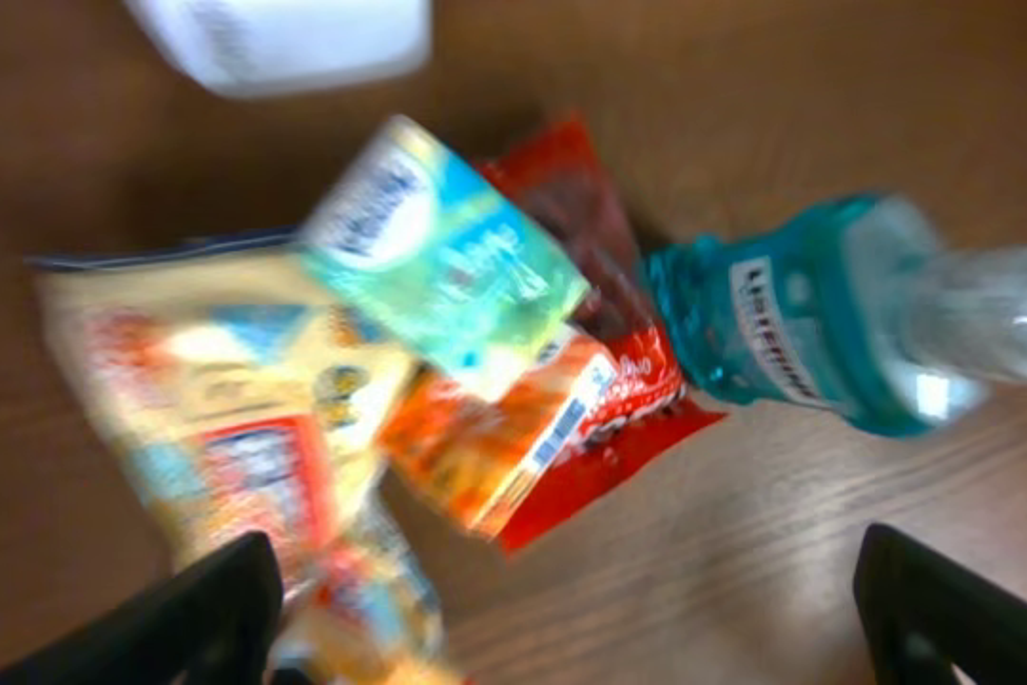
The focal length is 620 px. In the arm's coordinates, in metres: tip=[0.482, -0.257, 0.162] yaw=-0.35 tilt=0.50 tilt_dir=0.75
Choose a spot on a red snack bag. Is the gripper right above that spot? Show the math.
Red snack bag: at (546, 174)
Where the gripper would land: (489, 447)
Error right in the image: about 0.023 m
Error up in the image: about 0.094 m
Image right, in the arm's axes = (cos(yaw), sin(yaw)) = (cos(-0.35), sin(-0.35)) = (0.939, -0.343)
Image up, in the arm's axes = (-sin(yaw), cos(yaw)) = (0.343, 0.939)
Move = error right * image right + error up * image up = 0.023 * (0.939, -0.343) + 0.094 * (0.343, 0.939) = (0.054, 0.080) m
Target = tip + move = (0.482, -0.257) + (0.054, 0.080) = (0.536, -0.177) m
Length of the move = sqrt(0.054^2 + 0.080^2) = 0.097 m
Lined up (within 0.02 m)? 0.097 >= 0.02, so no
